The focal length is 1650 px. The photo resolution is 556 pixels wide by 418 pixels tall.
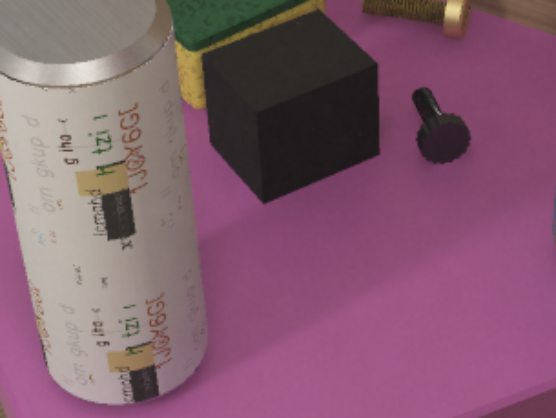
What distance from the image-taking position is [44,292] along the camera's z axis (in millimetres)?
494

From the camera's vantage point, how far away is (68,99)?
0.43 m

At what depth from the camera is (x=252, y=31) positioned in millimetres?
622

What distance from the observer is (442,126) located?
0.59 meters

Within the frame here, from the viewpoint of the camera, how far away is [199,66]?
2.017ft

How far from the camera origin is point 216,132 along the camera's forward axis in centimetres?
60.4

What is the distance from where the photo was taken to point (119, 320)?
49.2cm

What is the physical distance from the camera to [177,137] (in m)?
0.47
